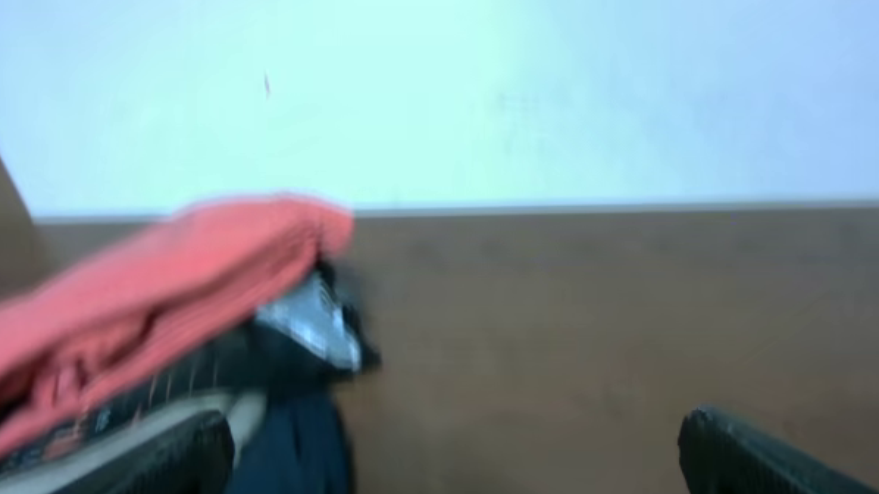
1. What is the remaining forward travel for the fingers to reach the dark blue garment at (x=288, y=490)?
11.0 cm
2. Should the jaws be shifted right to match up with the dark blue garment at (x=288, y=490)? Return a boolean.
False
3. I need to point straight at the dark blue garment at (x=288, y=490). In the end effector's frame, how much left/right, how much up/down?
9.3 cm to the left; 15.7 cm down
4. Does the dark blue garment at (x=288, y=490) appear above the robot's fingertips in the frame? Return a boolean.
False
